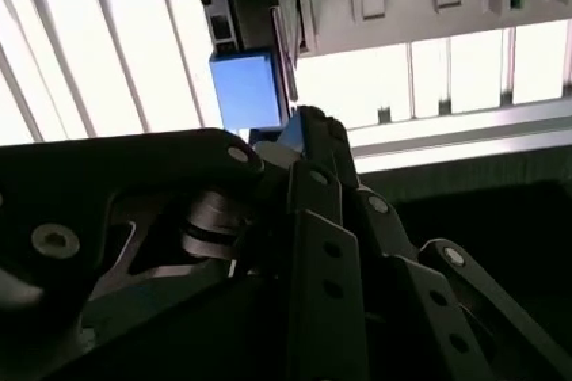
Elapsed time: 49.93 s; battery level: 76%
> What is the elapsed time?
49.93 s
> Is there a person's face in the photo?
No, there isn't.
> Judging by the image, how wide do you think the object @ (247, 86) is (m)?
about 0.021 meters
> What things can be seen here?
A dark jointed gripper, a blue block-like object, bright white panels with dark stripes, and a pale grey structure along the top.
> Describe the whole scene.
A dark mechanical gripper with jointed links and round fasteners fills much of the lower part of the view. Beyond it are a blue block-like object and very bright white areas crossed by darker lines. A pale grey structure runs along the upper right, and the area below it is in deep shadow.
